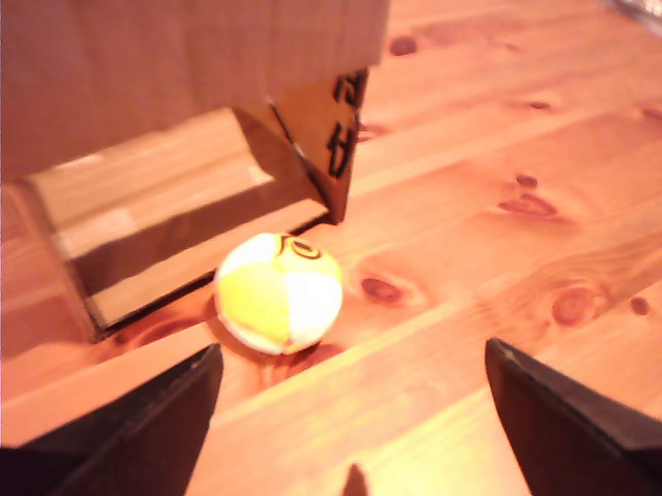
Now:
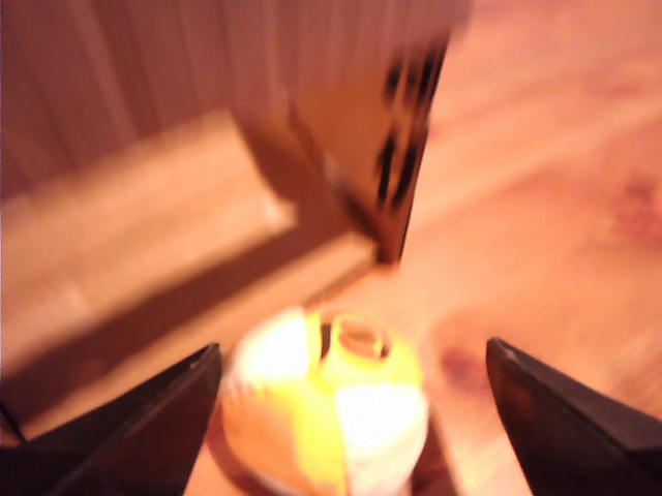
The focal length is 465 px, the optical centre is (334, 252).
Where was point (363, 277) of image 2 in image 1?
[316, 225]
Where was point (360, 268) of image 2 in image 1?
[315, 218]
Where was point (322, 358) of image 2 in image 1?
[279, 254]
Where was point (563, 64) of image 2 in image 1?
[491, 84]
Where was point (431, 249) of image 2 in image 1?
[367, 212]
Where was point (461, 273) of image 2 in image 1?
[386, 229]
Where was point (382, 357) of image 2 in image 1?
[314, 258]
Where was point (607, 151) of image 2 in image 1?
[509, 153]
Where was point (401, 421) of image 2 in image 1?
[324, 294]
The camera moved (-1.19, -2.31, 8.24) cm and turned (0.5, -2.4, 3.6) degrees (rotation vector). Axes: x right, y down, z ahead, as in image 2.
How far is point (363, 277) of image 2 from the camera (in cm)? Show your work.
Same point in image 1: (316, 225)
Lens distortion: small
Without the rotation = (316, 225) rotated by (-0.5, 2.4, -3.6) degrees = (334, 230)
Parallax in y = 230 - 277 = -47 px
Pixels from centre = 230 - 252 = -22 px
Depth = (focal length * move down - pixels from centre * move ahead) / parallax = (465 * (-2.31) - (-22) * 8.24) / (-47) = (-1074.15 - (-181.28)) / (-47) = -892.87 / (-47) = 19.0 cm
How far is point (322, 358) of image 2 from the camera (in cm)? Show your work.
Same point in image 1: (279, 254)
Lens distortion: small
Without the rotation = (279, 254) rotated by (-0.5, 2.4, -3.6) degrees = (299, 261)
Parallax in y = 261 - 358 = -97 px
Pixels from centre = 261 - 252 = 9 px
Depth = (focal length * move down - pixels from centre * move ahead) / parallax = (465 * (-2.31) - 9 * 8.24) / (-97) = (-1074.15 - 74.16) / (-97) = -1148.31 / (-97) = 11.8 cm
